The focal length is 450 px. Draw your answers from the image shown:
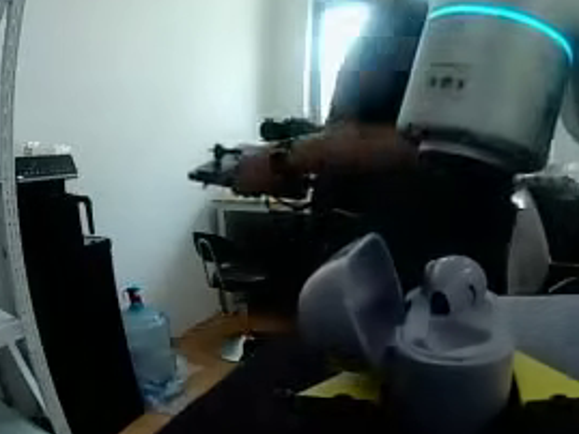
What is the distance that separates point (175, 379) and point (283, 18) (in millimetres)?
2413

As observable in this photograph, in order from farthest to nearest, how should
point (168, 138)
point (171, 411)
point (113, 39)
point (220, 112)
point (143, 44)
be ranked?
point (220, 112) > point (168, 138) > point (143, 44) > point (113, 39) > point (171, 411)

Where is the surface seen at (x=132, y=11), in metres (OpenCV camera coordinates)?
(-0.843, -0.942, 1.981)

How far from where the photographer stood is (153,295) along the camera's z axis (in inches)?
89.56

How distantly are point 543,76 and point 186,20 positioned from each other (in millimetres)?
2436

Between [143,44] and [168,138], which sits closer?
[143,44]

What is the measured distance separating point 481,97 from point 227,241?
1.805 meters

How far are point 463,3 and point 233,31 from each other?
2.679 m

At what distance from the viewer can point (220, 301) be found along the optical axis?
2.761 meters

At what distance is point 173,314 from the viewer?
2406 mm

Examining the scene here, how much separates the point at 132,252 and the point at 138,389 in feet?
2.298

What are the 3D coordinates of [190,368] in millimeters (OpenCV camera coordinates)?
(-514, 709, 2073)

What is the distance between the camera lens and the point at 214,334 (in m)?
2.493

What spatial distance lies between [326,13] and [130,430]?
268.9 cm

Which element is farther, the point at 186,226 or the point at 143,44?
the point at 186,226

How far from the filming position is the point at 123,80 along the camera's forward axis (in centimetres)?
201.3

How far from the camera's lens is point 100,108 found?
191.0 centimetres

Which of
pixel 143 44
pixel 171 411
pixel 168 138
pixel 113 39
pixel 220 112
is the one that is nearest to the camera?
pixel 171 411

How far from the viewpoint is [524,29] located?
20.4 centimetres

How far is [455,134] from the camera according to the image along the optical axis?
0.740ft

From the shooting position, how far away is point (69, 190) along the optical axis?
1819 mm

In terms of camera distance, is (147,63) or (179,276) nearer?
(147,63)

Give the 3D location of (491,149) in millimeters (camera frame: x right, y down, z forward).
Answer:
(105, -36, 219)
